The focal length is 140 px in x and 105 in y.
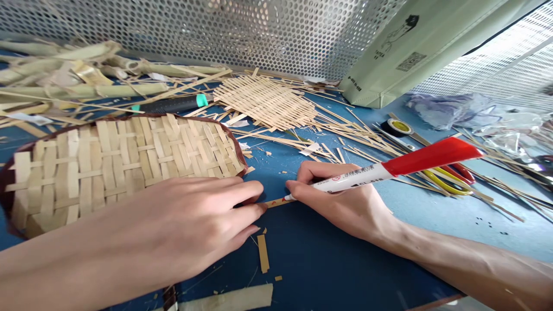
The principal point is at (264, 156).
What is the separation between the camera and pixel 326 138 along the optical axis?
277 millimetres

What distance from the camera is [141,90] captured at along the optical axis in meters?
0.236

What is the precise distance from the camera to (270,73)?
37.8cm

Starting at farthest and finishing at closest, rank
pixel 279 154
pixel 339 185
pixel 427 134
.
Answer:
1. pixel 427 134
2. pixel 279 154
3. pixel 339 185

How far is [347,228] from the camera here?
0.127m

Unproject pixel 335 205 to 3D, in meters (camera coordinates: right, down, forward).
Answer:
(0.066, 0.060, 0.126)

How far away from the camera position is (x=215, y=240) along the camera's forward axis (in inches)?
3.20

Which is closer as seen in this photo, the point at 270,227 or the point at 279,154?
the point at 270,227

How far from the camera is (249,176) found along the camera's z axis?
19.7 cm

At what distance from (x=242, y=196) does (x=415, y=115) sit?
0.602 meters

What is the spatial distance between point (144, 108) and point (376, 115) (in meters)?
0.527

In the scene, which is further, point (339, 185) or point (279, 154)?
point (279, 154)

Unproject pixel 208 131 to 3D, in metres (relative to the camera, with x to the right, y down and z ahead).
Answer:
(-0.086, -0.050, 0.209)

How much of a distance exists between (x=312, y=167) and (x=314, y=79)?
1.395 feet

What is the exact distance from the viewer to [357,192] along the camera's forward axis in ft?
0.422

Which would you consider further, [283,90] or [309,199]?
[283,90]

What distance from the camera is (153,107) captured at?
21.8 cm

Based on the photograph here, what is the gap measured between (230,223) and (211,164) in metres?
0.117

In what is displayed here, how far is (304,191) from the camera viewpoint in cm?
13.6

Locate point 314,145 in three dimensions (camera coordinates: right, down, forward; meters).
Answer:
(0.092, -0.026, 0.249)

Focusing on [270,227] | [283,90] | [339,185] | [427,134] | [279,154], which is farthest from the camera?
[427,134]

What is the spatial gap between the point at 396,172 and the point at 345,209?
0.059 meters

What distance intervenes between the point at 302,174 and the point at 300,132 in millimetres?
152
